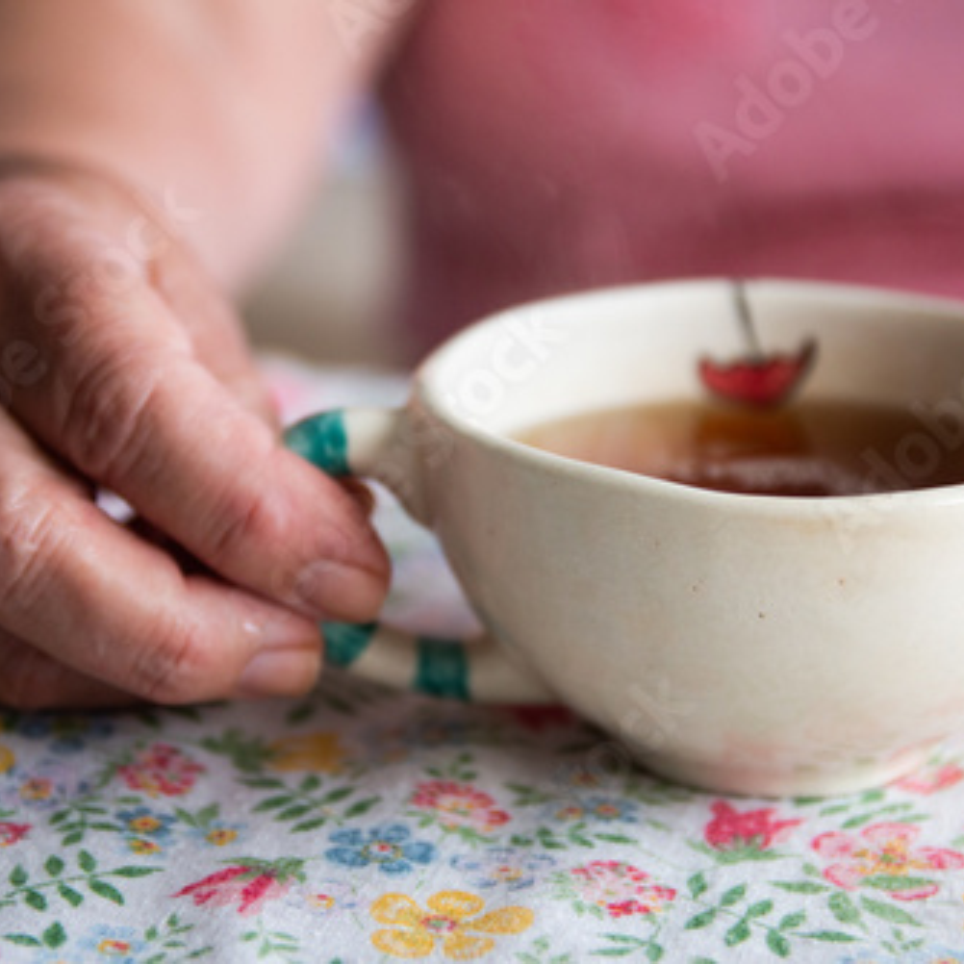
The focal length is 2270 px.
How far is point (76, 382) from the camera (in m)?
0.389
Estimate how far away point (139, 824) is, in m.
0.367
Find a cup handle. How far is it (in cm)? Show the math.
Position in the image: (382, 639)
Edge pixels: (330, 411), (463, 699)
Span in pixels = sqrt((463 - 330)**2 + (699 - 411)**2) = 317 px
Actual span ~ 5.5 cm
Distance = focal length * actual span / span in pixels = 2270 * 5.5 / 317 = 39.4 cm
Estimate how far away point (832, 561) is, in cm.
33.6
